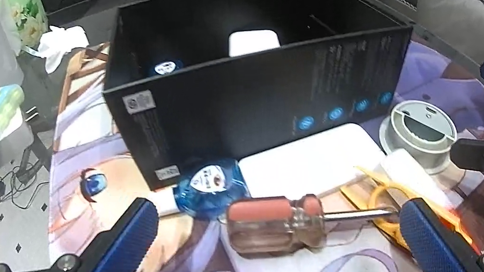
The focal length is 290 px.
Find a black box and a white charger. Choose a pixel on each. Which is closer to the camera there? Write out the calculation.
Black box: pixel (257, 96), depth ≈ 14.4 cm
White charger: pixel (253, 40), depth ≈ 22.9 cm
Comparison: 14.4 < 22.9
Answer: black box
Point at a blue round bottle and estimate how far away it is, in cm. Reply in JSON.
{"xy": [207, 181], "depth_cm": 14.2}
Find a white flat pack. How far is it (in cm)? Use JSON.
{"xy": [309, 161], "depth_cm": 16.9}
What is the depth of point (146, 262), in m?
0.12
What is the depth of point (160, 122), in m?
0.13
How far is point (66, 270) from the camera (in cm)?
5.6
